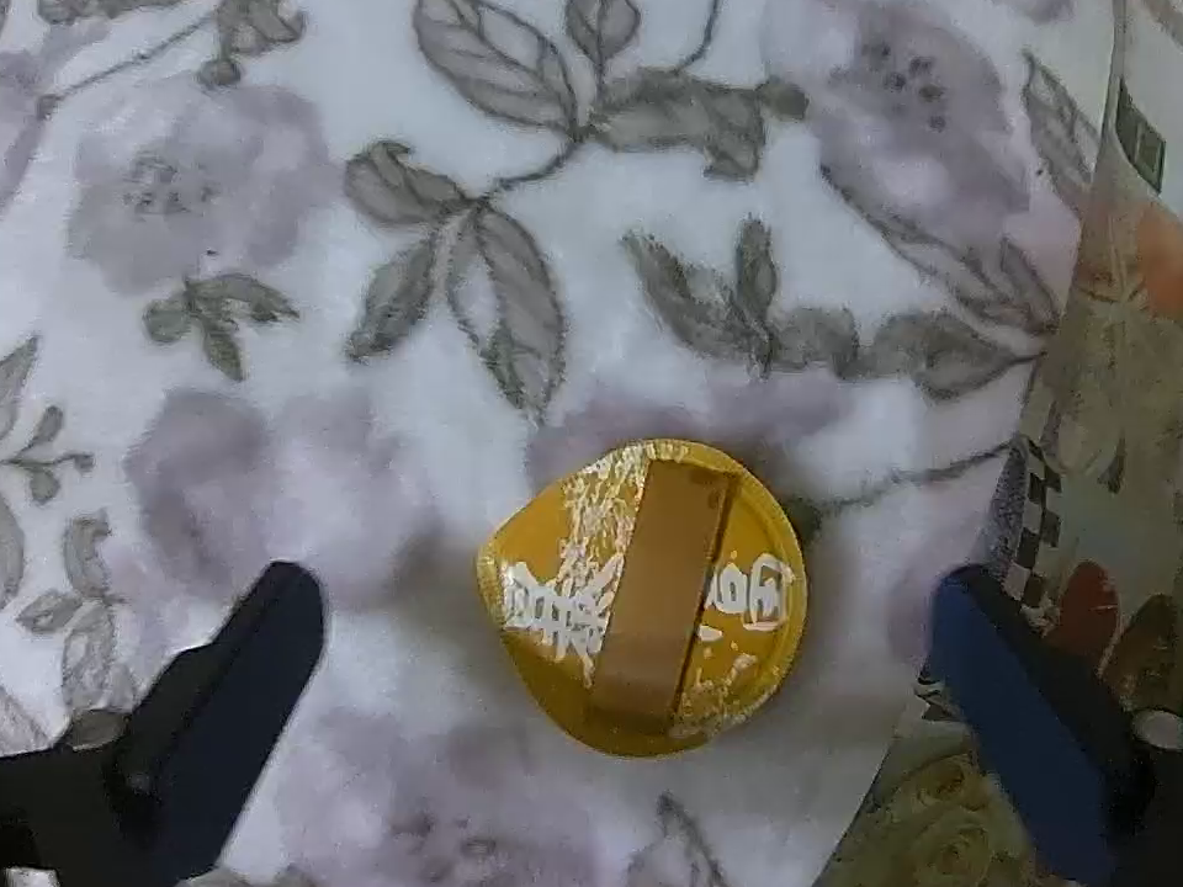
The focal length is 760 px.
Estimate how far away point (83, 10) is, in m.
0.16
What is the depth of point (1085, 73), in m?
0.16
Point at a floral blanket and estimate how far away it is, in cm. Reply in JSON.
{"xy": [380, 129], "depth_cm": 15.0}
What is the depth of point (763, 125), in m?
0.15
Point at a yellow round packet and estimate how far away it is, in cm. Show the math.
Pixel: (645, 598)
Edge pixels: (517, 676), (791, 520)
Apparent size = sqrt((791 - 517)^2 + (676 - 520)^2) = 315 px
Real size: about 5.0 cm
Depth = focal length * real size / apparent size = 760 * 5.0 / 315 = 12.1 cm
